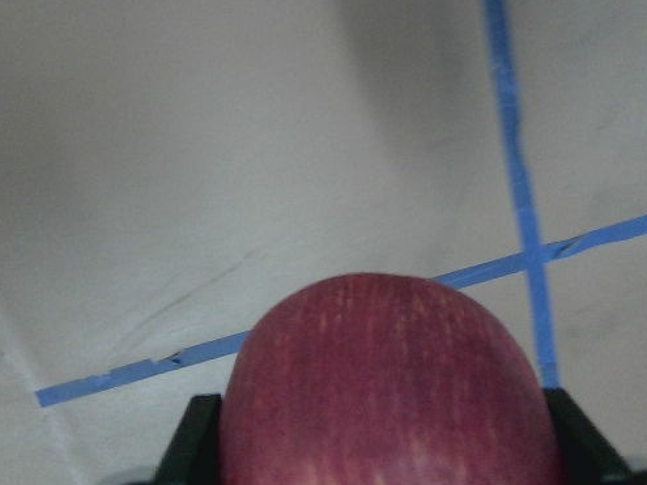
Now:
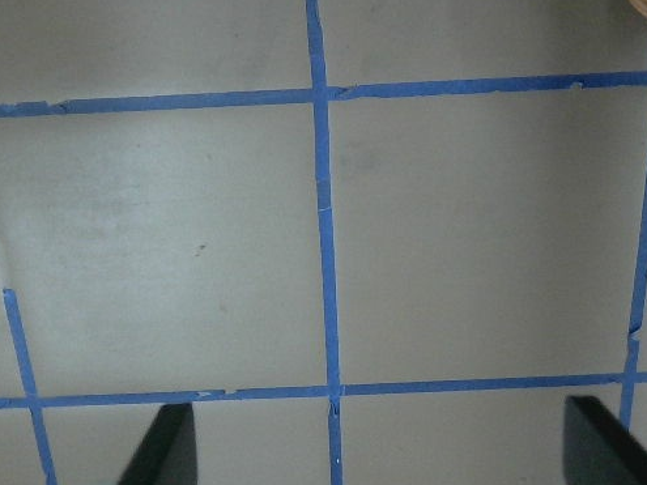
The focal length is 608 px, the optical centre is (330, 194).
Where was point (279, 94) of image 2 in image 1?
[477, 271]
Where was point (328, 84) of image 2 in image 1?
[545, 242]
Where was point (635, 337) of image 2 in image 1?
out of view
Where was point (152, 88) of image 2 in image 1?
hidden
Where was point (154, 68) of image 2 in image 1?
[296, 278]
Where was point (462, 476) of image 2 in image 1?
out of view
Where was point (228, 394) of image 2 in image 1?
out of view
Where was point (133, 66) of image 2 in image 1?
[266, 282]
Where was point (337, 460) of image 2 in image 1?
out of view
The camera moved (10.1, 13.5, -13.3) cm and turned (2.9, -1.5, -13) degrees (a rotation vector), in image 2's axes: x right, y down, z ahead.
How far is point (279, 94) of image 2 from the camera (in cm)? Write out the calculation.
Match in image 1: (477, 271)
Lens distortion: small
With the camera's turn undone = (477, 271) rotated by (-2.9, 1.5, 13) degrees = (470, 336)
Disparity in y = 336 − 94 = 242 px
Pixels from centre = 336 − 194 = 142 px
Depth = (focal length × move down − pixels from centre × move ahead) / disparity = (608 × 13.5 − 142 × (-13.3)) / 242 = (8208 − (-1888.6)) / 242 = 10096.6 / 242 = 41.7 cm
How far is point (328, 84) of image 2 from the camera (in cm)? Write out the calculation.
Match in image 1: (545, 242)
Lens distortion: small
With the camera's turn undone = (545, 242) rotated by (-2.9, 1.5, 13) degrees = (544, 323)
Disparity in y = 323 − 84 = 239 px
Pixels from centre = 323 − 194 = 129 px
Depth = (focal length × move down − pixels from centre × move ahead) / disparity = (608 × 13.5 − 129 × (-13.3)) / 239 = (8208 − (-1715.7)) / 239 = 9923.7 / 239 = 41.5 cm
